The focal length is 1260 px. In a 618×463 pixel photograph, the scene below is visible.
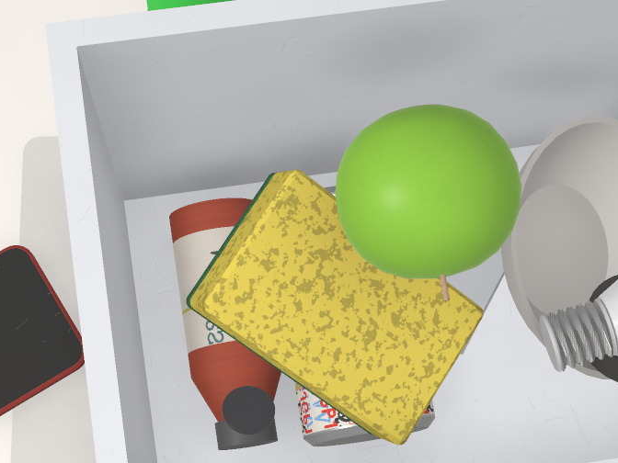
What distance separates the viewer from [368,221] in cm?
48.5

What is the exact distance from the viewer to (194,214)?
0.63m

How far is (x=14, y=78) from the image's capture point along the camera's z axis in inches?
27.35

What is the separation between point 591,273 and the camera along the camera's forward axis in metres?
0.61

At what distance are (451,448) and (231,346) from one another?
13.2 centimetres

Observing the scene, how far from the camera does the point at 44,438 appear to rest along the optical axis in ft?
2.12

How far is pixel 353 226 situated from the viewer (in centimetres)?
49.3

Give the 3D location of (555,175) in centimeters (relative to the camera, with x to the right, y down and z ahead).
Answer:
(11.6, -2.6, 59.6)

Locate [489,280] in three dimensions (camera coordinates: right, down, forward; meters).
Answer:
(0.084, 0.023, 0.586)

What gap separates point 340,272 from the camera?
0.53 metres

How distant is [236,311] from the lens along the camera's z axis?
20.30 inches

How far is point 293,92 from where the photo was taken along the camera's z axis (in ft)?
1.82

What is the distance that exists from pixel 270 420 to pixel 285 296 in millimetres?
104

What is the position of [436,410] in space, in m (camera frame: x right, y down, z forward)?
(0.067, 0.094, 0.661)
